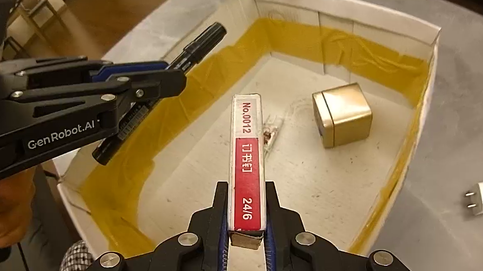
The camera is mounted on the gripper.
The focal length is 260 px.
What does the red-and-white staple box measure across?
14 mm
Can you see whether the gold tin or the red-and-white staple box is farther from the camera?
the gold tin
